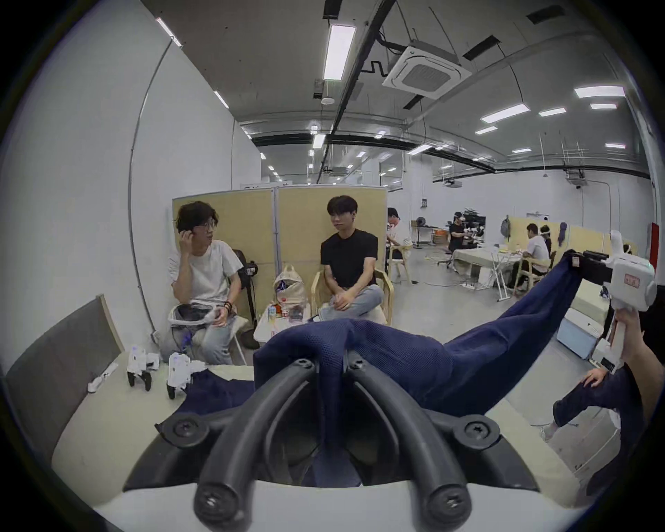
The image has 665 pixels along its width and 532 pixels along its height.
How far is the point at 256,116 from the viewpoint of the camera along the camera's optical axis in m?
5.196

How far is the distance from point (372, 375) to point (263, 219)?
1723mm

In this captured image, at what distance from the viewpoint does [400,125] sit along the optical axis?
18.654ft

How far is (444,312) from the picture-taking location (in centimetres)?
220.2

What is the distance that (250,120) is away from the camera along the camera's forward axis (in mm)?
5202

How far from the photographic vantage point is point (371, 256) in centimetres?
139.9

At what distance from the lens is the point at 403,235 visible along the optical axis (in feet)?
9.817

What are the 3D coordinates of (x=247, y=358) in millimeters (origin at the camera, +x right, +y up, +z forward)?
(-701, -760, 1425)

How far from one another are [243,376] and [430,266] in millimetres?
4591

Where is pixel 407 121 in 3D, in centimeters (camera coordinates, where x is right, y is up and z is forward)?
(284.5, 549.7, 578.4)

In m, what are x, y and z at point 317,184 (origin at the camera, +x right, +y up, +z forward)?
(-0.127, 0.716, 1.620)

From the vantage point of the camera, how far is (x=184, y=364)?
0.593 meters

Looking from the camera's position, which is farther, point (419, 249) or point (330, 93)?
point (419, 249)

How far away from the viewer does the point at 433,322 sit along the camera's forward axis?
200.6cm

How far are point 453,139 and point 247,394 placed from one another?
9.772 meters

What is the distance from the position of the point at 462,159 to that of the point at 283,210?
851.9 centimetres

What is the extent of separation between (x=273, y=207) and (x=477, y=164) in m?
9.287

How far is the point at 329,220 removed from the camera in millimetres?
1693

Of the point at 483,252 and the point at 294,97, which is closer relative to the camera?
the point at 483,252

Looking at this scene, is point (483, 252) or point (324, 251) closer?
point (324, 251)

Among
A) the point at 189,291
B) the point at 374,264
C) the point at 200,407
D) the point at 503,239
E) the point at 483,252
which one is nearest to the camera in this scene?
the point at 200,407

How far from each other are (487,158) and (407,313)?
31.100 feet

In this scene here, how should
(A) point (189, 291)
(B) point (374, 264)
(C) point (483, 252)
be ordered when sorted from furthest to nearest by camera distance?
(C) point (483, 252)
(B) point (374, 264)
(A) point (189, 291)
